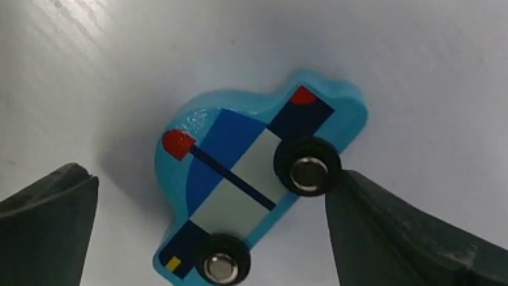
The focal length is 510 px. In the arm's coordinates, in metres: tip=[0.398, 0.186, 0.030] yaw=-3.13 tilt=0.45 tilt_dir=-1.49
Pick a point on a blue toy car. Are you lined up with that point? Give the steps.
Blue toy car: pixel (255, 179)
Going straight down, the gripper lands at: (208, 173)
Error right in the image ≈ 0.013 m
Error up in the image ≈ 0.005 m
Image right, in the arm's axes = (cos(yaw), sin(yaw)) = (cos(-3.13), sin(-3.13)) = (-1.000, -0.012)
Image up, in the arm's axes = (-sin(yaw), cos(yaw)) = (0.012, -1.000)
Move = error right × image right + error up × image up = 0.013 × (-1.000, -0.012) + 0.005 × (0.012, -1.000) = (-0.013, -0.005) m
New position = tip + move = (0.398, 0.186) + (-0.013, -0.005) = (0.385, 0.181) m
Distance to move = √((-0.013)² + (-0.005)²) = 0.014 m
Lined up (within 0.02 m)? 0.014 < 0.02, so yes
